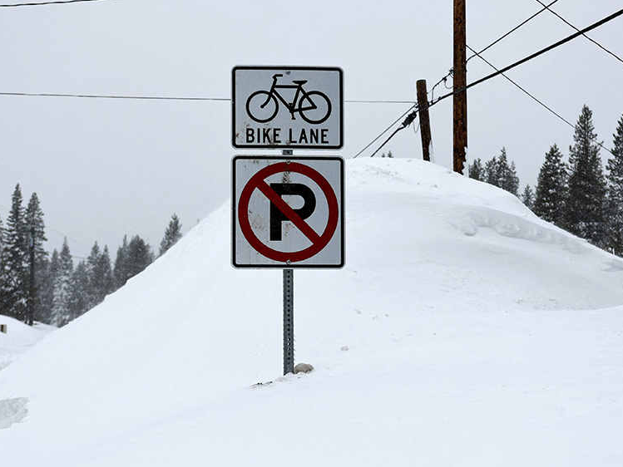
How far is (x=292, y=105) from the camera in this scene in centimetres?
510

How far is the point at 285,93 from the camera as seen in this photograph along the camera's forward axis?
16.8 ft

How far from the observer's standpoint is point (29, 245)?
68.5 metres

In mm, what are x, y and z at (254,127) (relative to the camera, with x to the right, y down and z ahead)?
(-483, -895, 5046)

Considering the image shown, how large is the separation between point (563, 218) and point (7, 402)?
5582 cm

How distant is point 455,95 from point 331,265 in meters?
11.4

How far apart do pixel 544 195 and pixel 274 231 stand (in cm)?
5540

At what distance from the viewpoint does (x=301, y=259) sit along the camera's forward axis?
4.97m

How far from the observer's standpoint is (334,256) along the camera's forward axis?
16.3 feet

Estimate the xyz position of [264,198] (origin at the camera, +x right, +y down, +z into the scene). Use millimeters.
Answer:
(-400, -293, 4961)

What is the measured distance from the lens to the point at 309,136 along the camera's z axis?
5.09 metres

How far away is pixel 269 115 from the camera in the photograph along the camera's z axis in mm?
5073

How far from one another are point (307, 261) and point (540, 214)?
5718cm

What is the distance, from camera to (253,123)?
5047 millimetres

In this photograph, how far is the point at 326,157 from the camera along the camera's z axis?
16.5 ft

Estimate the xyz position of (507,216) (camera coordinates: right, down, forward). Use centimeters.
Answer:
(417, -35, 1290)

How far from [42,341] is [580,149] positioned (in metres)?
54.4

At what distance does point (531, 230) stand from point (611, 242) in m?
40.3
